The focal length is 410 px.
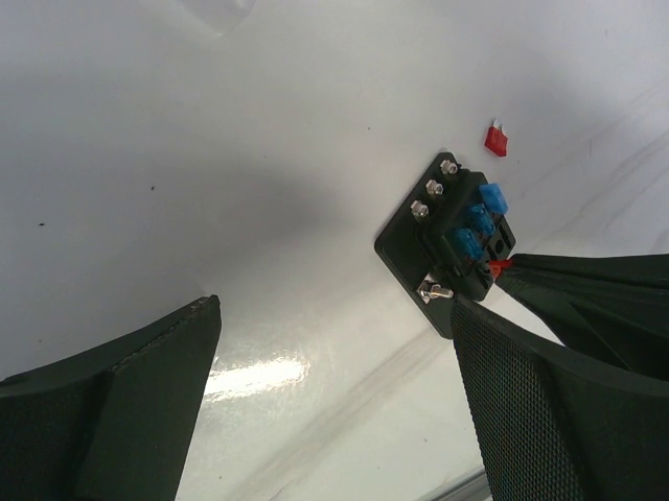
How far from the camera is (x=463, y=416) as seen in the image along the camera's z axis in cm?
26.4

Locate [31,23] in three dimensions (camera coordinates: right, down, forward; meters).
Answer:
(-0.085, -0.064, 0.113)

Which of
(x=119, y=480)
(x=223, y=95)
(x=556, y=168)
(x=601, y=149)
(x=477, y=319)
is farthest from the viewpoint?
(x=601, y=149)

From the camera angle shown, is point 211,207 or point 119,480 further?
point 211,207

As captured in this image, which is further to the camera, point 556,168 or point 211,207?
point 556,168

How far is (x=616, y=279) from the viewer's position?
168 millimetres

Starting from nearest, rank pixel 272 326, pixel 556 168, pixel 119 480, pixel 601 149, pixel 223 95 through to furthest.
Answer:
pixel 119 480 → pixel 223 95 → pixel 272 326 → pixel 556 168 → pixel 601 149

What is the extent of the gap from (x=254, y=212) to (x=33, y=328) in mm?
80

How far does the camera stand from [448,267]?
212 millimetres

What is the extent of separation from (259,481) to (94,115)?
0.156 meters

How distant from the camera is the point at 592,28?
0.309 m

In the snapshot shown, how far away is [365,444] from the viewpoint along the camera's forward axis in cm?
21.2

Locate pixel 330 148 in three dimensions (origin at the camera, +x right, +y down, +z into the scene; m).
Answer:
(-0.002, -0.045, 0.178)

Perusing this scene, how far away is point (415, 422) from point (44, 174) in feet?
0.697

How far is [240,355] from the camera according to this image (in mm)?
164

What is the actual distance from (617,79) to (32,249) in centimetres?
42.9

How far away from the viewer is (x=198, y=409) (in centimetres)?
12.6

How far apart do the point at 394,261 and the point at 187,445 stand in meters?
0.123

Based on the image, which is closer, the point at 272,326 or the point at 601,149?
the point at 272,326

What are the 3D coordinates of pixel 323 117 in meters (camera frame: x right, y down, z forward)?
(-0.005, -0.057, 0.174)

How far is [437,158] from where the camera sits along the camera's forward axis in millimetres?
218

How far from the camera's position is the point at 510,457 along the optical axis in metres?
0.097

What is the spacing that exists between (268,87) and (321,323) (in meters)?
0.102
